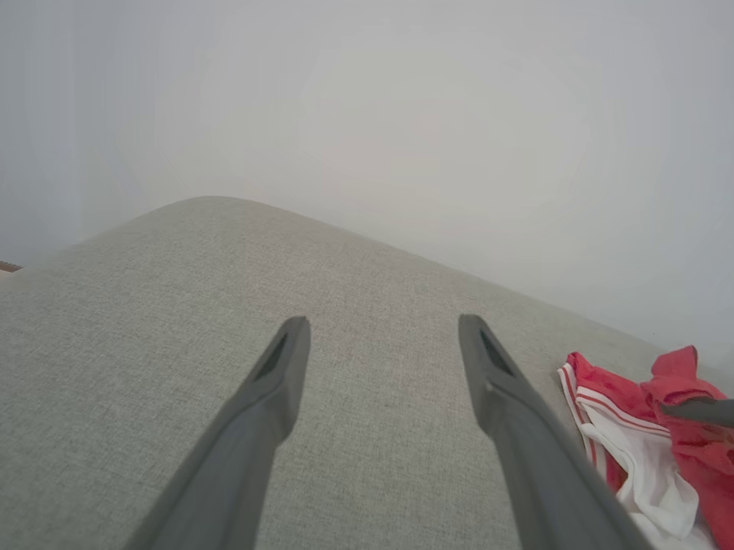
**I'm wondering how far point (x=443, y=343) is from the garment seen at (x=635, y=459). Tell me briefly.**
Close to 15.5 centimetres.

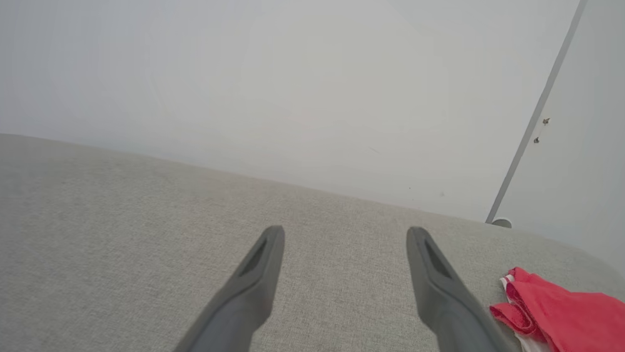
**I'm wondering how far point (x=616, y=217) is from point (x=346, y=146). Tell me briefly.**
Close to 56.9 centimetres.

